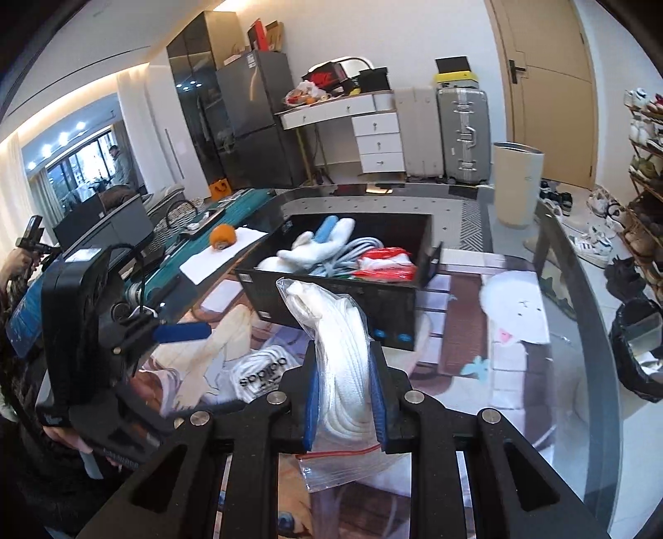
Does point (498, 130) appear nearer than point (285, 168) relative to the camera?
Yes

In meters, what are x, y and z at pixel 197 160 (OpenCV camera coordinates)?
(-1.794, -1.556, 2.449)

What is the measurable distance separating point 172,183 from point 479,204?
374.4cm

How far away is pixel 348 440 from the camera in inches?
3.86

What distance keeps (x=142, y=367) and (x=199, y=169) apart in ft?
10.364

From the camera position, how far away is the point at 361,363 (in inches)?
4.03

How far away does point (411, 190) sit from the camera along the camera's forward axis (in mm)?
517

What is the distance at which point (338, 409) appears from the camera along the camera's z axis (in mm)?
96

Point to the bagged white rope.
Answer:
(344, 357)

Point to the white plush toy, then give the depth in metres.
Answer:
(319,249), 0.252 metres

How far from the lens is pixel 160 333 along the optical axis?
18.3 cm

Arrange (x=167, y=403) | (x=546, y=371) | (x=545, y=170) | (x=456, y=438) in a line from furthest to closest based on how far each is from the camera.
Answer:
(x=545, y=170), (x=167, y=403), (x=546, y=371), (x=456, y=438)

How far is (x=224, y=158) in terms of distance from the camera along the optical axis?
2.331 m

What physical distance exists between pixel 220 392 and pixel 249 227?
15.91 inches

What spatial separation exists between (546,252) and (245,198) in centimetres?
84.0

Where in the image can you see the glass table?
(580, 398)

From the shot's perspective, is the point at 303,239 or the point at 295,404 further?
the point at 303,239

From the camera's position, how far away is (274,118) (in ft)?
5.791

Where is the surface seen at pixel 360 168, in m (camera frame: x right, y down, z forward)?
(0.155, -1.083, 2.140)

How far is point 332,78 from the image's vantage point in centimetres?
161.2
